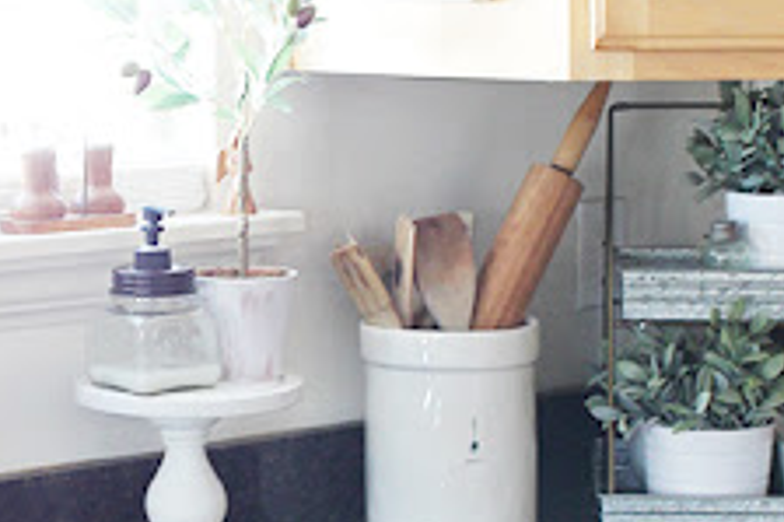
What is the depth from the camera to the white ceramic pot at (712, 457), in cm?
218.4
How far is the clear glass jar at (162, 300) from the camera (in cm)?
203.5
